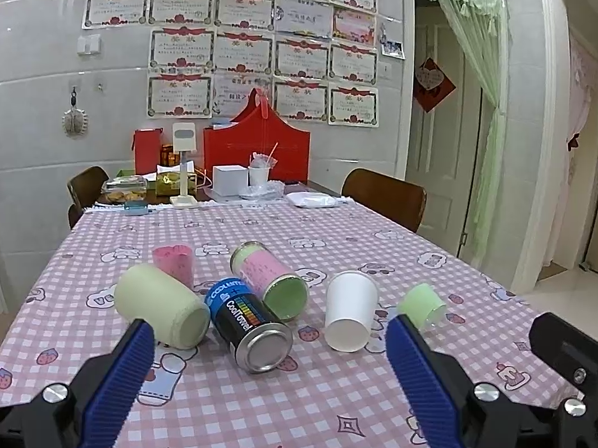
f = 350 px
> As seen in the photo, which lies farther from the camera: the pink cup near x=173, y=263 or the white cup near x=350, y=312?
the pink cup
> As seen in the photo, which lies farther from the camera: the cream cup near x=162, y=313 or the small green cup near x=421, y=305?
the small green cup
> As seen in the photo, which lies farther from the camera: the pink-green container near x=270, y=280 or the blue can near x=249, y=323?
the pink-green container
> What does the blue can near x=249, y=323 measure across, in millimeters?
58 mm
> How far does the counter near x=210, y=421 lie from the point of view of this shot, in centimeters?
28.0 cm
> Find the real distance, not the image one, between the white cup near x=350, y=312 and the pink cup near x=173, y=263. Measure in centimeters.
24.8 cm
